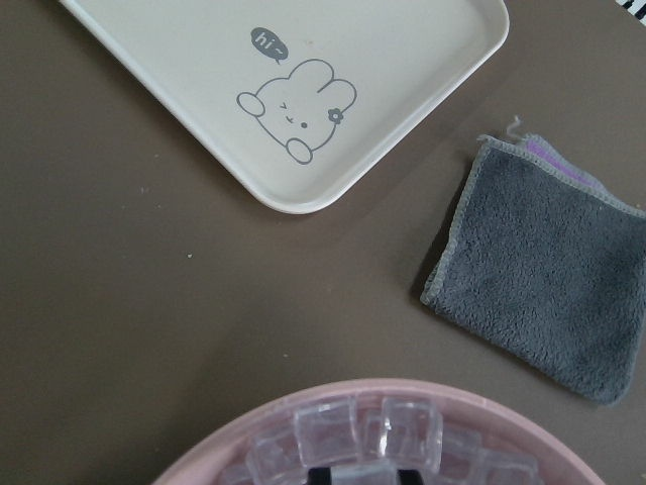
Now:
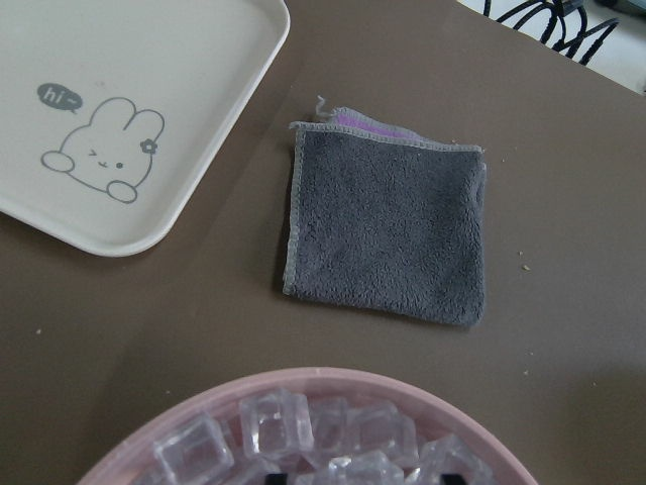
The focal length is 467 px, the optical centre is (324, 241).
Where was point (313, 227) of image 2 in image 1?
[470, 246]
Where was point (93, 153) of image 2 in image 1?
[284, 106]
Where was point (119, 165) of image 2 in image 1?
[304, 125]
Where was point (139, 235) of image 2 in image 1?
[303, 198]
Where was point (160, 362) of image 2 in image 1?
[287, 324]
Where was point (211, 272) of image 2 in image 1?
[357, 255]
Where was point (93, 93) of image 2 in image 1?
[299, 49]
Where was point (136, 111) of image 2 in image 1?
[333, 78]
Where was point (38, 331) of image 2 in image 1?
[189, 255]
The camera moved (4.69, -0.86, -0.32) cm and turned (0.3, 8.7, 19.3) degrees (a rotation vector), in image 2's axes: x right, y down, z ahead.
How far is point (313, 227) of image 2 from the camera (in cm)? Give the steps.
Same point in image 1: (470, 246)
Lens distortion: small
Without the rotation = (470, 246) rotated by (-0.3, -8.7, -19.3) degrees = (391, 213)
Shift in x = 391 - 313 = 78 px
Pixels from centre = 391 - 324 = 67 px
Depth = (focal length × move right - pixels from centre × move ahead) / shift = (467 × 4.69 - 67 × (-0.32)) / 78 = (2190.23 - (-21.44)) / 78 = 2211.67 / 78 = 28.4 cm
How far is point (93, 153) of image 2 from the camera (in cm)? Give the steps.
Same point in image 1: (284, 106)
Lens distortion: small
Without the rotation = (284, 106) rotated by (-0.3, -8.7, -19.3) degrees = (169, 138)
Shift in x = 169 - 93 = 76 px
Pixels from centre = 169 - 324 = -155 px
Depth = (focal length × move right - pixels from centre × move ahead) / shift = (467 × 4.69 - (-155) × (-0.32)) / 76 = (2190.23 - 49.6) / 76 = 2140.63 / 76 = 28.2 cm
